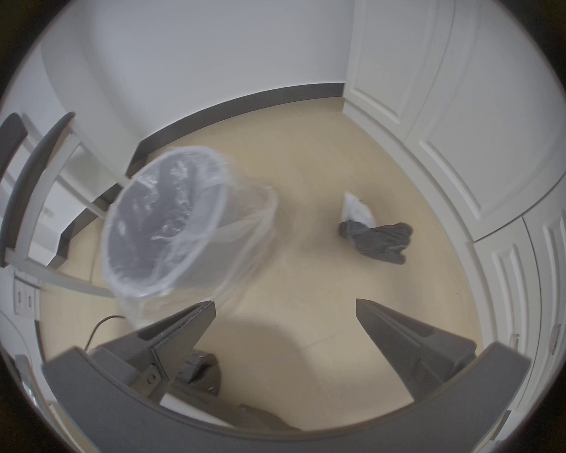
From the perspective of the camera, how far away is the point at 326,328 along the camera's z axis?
297 mm

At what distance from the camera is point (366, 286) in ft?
1.080

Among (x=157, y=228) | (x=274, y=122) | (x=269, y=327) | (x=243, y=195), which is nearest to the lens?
(x=243, y=195)

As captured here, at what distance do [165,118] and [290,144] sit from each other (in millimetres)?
652

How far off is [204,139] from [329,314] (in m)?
0.841

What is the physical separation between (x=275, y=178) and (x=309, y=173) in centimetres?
11.2

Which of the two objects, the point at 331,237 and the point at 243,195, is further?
the point at 331,237

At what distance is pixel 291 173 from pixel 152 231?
416 millimetres

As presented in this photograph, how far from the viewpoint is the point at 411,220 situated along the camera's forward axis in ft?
1.280

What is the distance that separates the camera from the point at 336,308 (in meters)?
0.314

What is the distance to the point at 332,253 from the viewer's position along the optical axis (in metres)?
0.370

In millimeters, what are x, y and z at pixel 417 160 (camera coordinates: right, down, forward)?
(457, -226, 386)

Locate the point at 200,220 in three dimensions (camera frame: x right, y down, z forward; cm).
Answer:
(-9.0, -0.7, 15.4)

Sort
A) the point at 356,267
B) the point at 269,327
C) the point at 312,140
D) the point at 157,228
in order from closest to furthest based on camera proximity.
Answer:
the point at 157,228 → the point at 269,327 → the point at 356,267 → the point at 312,140

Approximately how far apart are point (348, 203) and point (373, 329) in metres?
0.313

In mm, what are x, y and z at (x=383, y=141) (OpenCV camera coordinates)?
(412, -352, 502)

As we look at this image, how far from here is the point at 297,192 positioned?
0.453 metres

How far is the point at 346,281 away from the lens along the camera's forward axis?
1.110ft

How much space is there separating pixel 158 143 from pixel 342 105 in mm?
1047

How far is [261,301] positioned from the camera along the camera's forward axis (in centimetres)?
33.2

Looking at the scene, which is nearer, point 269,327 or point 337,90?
point 269,327

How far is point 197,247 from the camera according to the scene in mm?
144

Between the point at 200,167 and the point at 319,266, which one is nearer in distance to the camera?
the point at 200,167
